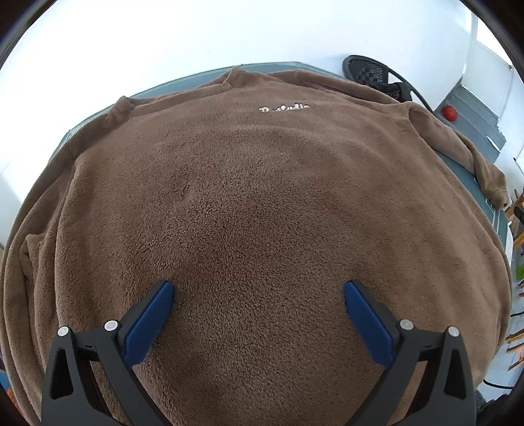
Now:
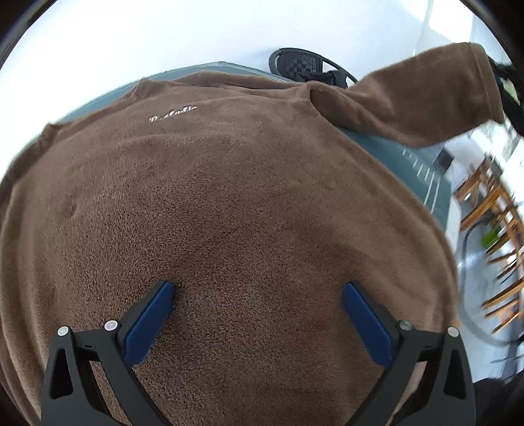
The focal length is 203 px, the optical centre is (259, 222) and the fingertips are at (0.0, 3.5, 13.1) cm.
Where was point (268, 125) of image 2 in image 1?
[384, 140]
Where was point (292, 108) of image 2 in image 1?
[396, 125]
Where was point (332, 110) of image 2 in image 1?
[426, 132]
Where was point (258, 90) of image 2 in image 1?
[362, 101]
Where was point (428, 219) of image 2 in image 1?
[497, 243]
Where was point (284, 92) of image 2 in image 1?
[385, 107]
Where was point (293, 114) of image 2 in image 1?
[397, 130]
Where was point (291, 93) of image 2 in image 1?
[392, 109]
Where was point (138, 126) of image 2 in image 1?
[249, 114]
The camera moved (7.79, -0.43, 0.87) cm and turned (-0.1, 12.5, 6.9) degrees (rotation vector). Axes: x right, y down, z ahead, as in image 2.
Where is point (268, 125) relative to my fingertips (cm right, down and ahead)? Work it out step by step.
In image 1: (384, 140)
Lens distortion: too large to triangulate
Depth by eye ≈ 20.0 cm
Right of the camera ≈ 1.0 cm
Down from the camera ≈ -10.4 cm
Offset = (right, down, depth) - fingertips = (1.0, -10.4, 20.0) - (0.0, 3.5, 13.1) = (1.0, -13.9, 6.9) cm
Would the fingertips close on that exact spot? no
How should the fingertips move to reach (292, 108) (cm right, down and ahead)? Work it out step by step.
In image 1: (396, 125)
Lens distortion: too large to triangulate
Depth by eye ≈ 22.3 cm
Right of the camera ≈ 4.2 cm
Down from the camera ≈ -14.2 cm
Offset = (right, down, depth) - fingertips = (4.2, -14.2, 22.3) - (0.0, 3.5, 13.1) = (4.2, -17.7, 9.2) cm
Would the fingertips close on that exact spot? no
